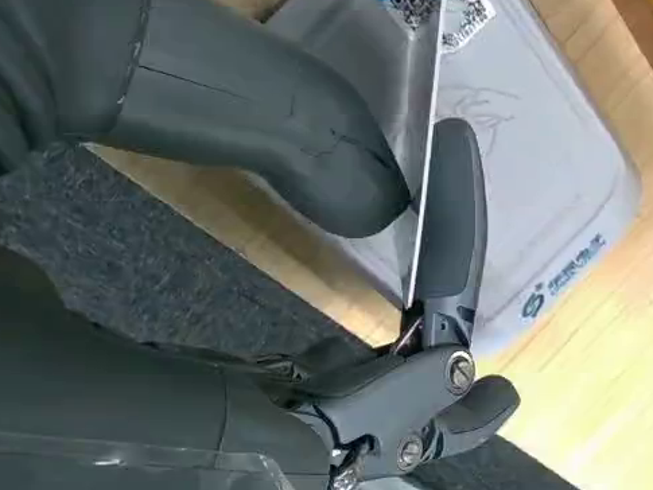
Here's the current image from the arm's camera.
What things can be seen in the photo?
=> A dark grey robot hand, a thin flat object, a pale grey plastic item with blue markings, a light wooden surface and a dark textured floor.
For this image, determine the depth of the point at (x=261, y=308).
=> 102.2 centimeters
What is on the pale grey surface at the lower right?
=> A blue logo and writing
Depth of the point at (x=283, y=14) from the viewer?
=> 14.6 centimeters
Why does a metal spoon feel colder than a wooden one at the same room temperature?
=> Metal conducts heat away from your hand faster than wood does.
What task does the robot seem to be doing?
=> Gripping a thin, flat object
